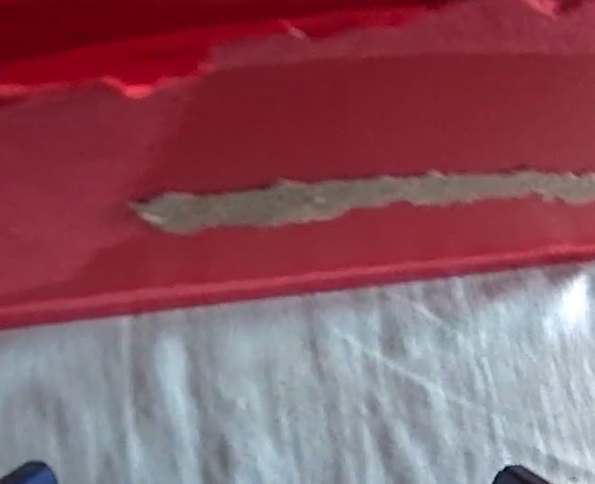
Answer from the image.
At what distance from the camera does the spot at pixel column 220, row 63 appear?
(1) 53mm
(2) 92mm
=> (2) 92mm
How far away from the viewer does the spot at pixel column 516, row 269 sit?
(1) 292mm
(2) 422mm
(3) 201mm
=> (3) 201mm
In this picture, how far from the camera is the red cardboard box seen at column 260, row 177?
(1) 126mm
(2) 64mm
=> (1) 126mm
